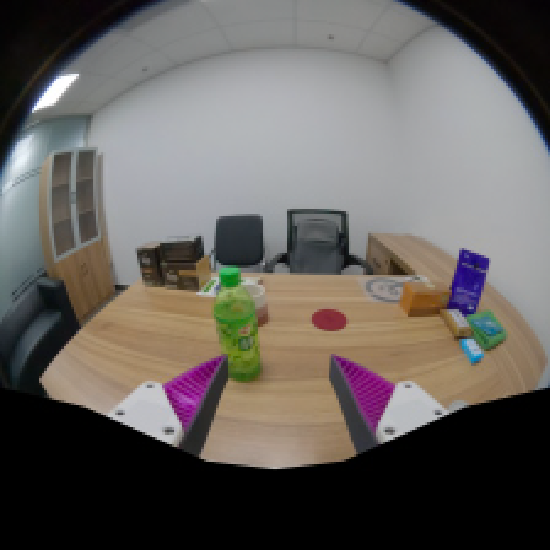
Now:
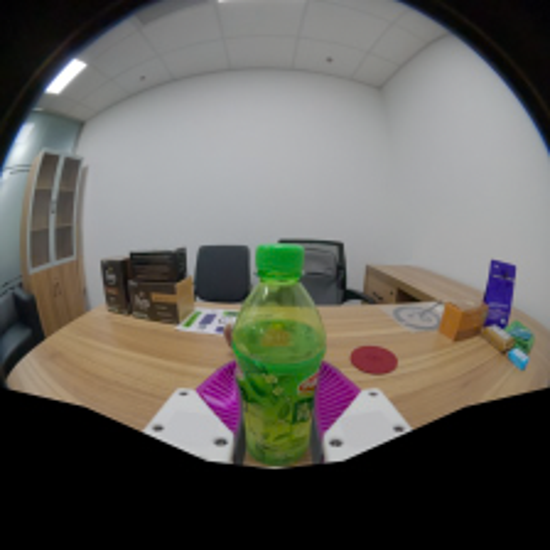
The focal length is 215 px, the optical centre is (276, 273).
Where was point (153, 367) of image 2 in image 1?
[182, 321]
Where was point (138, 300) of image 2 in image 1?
[169, 276]
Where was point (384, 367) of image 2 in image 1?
[333, 326]
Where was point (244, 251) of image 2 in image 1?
[257, 220]
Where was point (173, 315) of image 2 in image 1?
[195, 285]
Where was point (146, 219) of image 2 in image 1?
[166, 195]
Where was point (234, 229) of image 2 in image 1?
[248, 199]
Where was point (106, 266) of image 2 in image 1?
[142, 252]
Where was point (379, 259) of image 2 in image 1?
[385, 226]
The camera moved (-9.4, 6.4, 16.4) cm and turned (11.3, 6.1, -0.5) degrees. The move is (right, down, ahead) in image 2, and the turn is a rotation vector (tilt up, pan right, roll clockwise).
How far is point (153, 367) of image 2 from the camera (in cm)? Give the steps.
Match in image 1: (182, 321)
Lens distortion: too large to triangulate
Depth ~ 28.0 cm
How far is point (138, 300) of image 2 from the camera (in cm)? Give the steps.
Match in image 1: (169, 276)
Lens distortion: too large to triangulate
Depth ~ 43.3 cm
